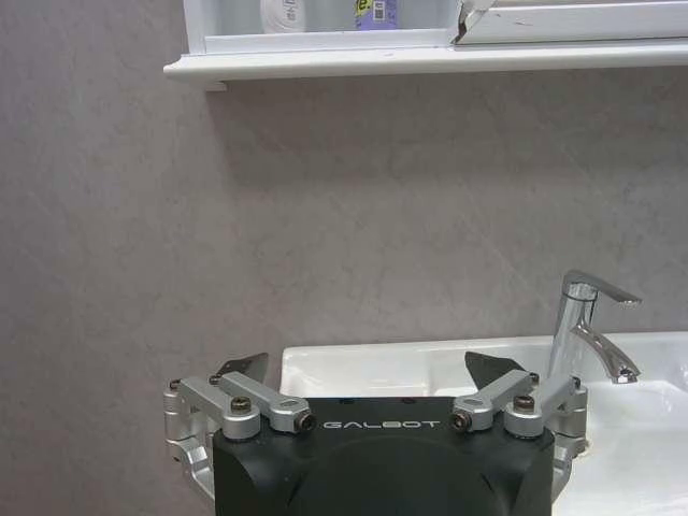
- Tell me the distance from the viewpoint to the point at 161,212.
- 22.9 inches
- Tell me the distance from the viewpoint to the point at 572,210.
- 23.3 inches
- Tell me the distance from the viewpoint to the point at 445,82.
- 21.3 inches
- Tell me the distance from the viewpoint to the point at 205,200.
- 22.8 inches
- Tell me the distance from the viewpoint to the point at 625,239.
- 23.8 inches
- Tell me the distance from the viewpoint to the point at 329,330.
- 25.1 inches
